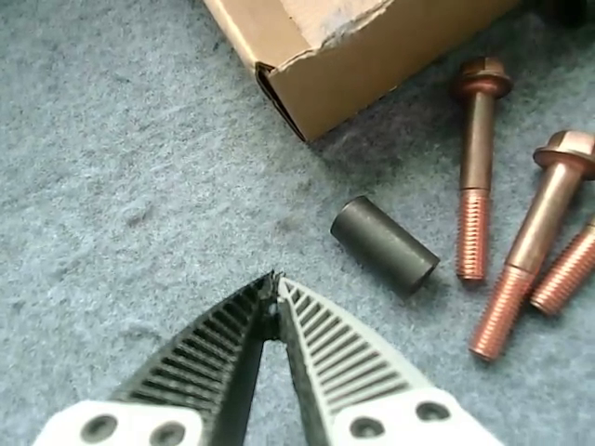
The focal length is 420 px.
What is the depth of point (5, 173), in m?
0.213
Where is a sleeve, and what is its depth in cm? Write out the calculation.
Position in the image: (387, 243)
Edge pixels: (340, 210), (424, 281)
Span in pixels = √((424 − 340)² + (281 − 210)²) = 110 px
Real span ≈ 3.5 cm
Distance from the camera = focal length × real span ÷ span in pixels = 420 × 3.5 ÷ 110 = 13.4 cm
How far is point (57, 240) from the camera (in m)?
0.192
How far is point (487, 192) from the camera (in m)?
0.136
